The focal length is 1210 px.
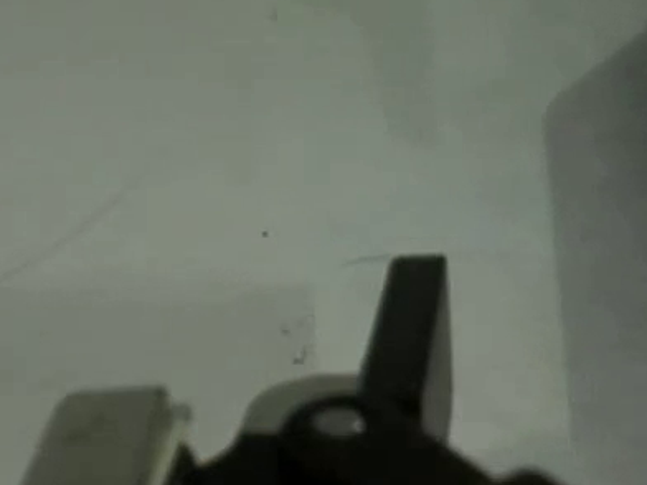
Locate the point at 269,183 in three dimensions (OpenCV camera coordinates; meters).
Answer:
(-0.008, -0.010, 0.203)

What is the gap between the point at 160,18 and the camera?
7.83 inches

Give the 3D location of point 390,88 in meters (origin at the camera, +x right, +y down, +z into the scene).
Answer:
(0.011, -0.024, 0.190)

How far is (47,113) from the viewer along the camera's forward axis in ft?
0.69

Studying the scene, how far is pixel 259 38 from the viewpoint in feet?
0.64

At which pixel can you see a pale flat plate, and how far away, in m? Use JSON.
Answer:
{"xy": [337, 42], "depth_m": 0.191}

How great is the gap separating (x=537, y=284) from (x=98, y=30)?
0.08m

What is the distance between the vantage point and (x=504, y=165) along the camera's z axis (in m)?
0.19

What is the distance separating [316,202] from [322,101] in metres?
0.02

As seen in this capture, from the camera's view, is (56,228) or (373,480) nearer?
(373,480)

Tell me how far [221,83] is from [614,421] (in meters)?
0.09

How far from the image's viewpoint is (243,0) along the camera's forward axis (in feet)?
0.63

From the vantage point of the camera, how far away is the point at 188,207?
8.25 inches

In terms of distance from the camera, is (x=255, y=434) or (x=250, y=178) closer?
(x=255, y=434)

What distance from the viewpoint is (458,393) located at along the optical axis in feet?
0.68

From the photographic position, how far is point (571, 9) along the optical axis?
6.95 inches
